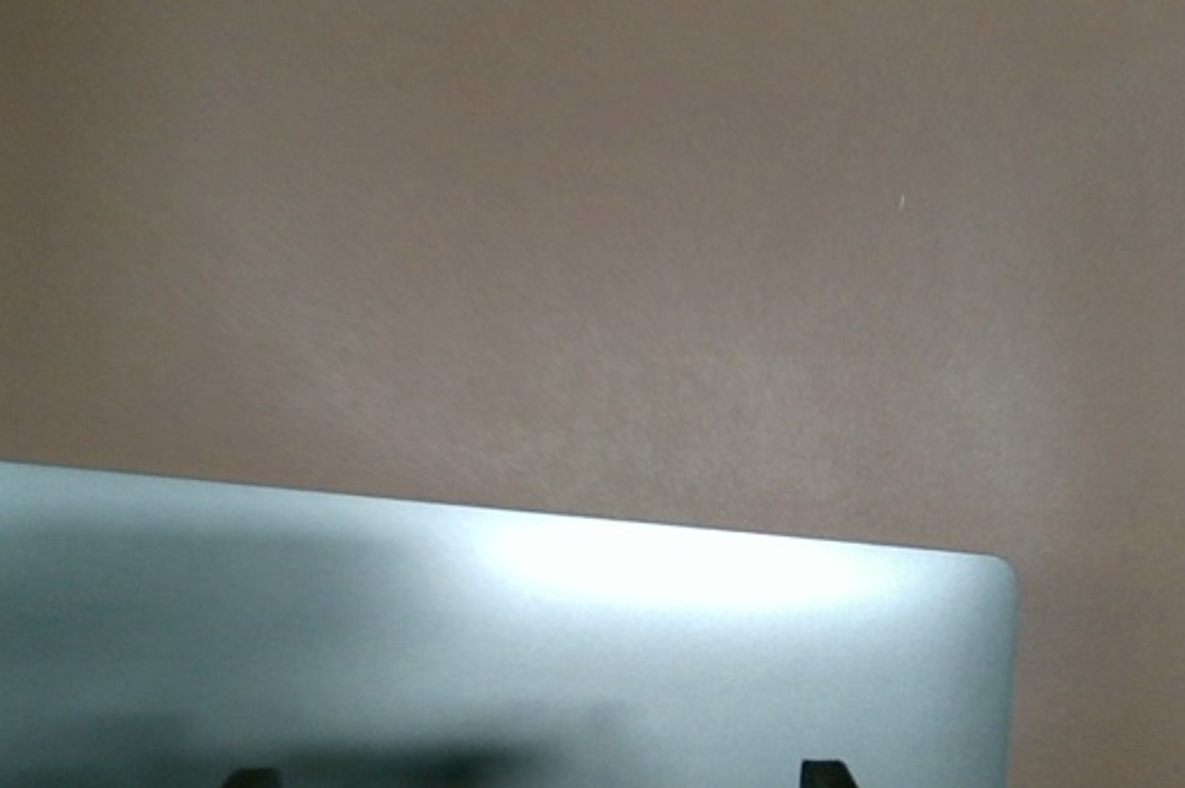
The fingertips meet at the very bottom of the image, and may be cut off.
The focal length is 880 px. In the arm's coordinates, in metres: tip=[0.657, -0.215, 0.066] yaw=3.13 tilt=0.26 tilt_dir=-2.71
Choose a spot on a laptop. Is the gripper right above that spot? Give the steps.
Laptop: at (585, 696)
Spot straight below the gripper: (501, 697)
Offset right in the image ≈ 0.023 m
Offset up in the image ≈ -0.002 m
Image right, in the arm's axes = (cos(yaw), sin(yaw)) = (cos(3.13), sin(3.13)) = (-1.000, 0.012)
Image up, in the arm's axes = (-sin(yaw), cos(yaw)) = (-0.012, -1.000)
Move = offset right × image right + offset up × image up = 0.023 × (-1.000, 0.012) + (-0.002) × (-0.012, -1.000) = (-0.023, 0.002) m
Goal = tip + move = (0.657, -0.215) + (-0.023, 0.002) = (0.634, -0.213) m
Distance to move = √((-0.023)² + 0.002²) = 0.023 m
Lined up (within 0.02 m)? 0.023 ≥ 0.02, so no
